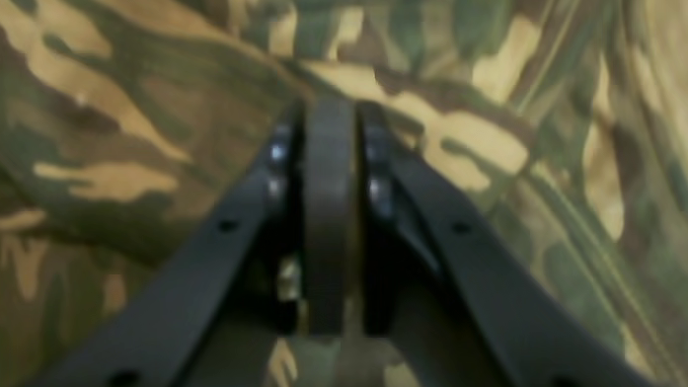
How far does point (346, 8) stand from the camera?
0.171m

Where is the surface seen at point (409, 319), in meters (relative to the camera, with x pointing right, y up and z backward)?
(0.011, -0.021, -0.089)

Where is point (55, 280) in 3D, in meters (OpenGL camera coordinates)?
(-0.097, -0.029, -0.182)

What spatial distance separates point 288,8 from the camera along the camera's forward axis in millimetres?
172

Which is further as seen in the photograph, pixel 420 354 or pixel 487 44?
pixel 487 44

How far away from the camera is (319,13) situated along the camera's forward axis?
172 mm

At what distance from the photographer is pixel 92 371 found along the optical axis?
0.191 ft

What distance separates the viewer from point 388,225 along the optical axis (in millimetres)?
88

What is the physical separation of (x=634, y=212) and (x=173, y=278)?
15.0 cm

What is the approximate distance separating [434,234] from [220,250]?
31 mm

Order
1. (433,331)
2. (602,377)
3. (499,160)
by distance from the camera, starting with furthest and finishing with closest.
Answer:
(499,160), (433,331), (602,377)

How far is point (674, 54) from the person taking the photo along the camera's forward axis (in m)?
0.165

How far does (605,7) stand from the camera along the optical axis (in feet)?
0.543

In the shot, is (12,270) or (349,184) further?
(12,270)

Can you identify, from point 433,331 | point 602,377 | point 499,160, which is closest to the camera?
point 602,377

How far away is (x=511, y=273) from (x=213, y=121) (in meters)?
0.123

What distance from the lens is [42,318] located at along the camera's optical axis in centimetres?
18.1

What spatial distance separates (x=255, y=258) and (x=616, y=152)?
13.3 centimetres

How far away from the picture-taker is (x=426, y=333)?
0.082 metres

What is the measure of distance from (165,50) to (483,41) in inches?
3.97

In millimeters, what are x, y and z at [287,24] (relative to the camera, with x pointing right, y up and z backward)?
(-18, 54, -173)

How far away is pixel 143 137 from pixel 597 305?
0.153 m

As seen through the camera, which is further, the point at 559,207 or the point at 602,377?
the point at 559,207
